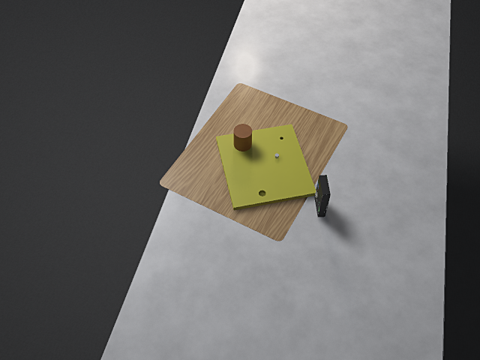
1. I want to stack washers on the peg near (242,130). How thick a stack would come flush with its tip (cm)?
4.4 centimetres
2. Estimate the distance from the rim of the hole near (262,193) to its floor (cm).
0.8 centimetres
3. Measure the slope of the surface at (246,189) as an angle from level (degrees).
0 deg
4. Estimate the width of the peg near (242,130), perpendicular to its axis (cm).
3.9 centimetres
